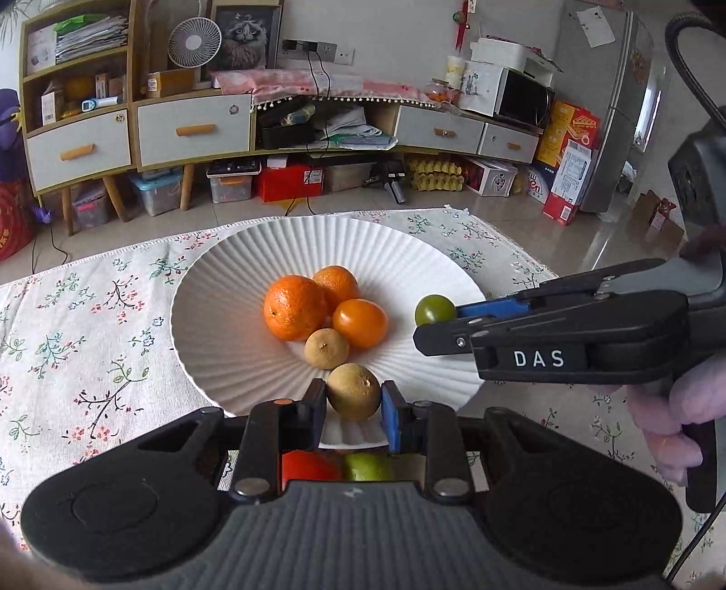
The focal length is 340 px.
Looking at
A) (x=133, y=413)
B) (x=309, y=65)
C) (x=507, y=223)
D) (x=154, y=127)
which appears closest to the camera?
(x=133, y=413)

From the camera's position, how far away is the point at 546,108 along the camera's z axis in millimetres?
1320

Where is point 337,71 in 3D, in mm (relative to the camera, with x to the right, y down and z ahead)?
(-55, -892, 1030)

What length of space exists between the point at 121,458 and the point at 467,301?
226 millimetres

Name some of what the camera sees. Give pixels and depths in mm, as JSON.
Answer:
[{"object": "red tomato", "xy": [311, 465], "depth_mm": 138}, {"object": "green fruit", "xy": [368, 466], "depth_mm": 147}]

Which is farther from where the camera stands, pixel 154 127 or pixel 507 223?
pixel 507 223

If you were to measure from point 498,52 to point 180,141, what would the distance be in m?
1.40

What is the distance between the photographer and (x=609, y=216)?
1980mm

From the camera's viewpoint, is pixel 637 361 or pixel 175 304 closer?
pixel 637 361

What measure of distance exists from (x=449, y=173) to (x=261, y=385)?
1498 millimetres

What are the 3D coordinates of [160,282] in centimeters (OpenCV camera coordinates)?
(-15.9, -2.3, 24.8)

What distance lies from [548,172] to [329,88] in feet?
4.49

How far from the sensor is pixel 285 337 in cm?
21.3

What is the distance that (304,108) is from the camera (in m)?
0.95

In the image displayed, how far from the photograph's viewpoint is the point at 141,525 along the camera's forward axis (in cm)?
4.2

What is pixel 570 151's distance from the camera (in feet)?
4.36

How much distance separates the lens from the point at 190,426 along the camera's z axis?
0.09m

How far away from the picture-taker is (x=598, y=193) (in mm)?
1684
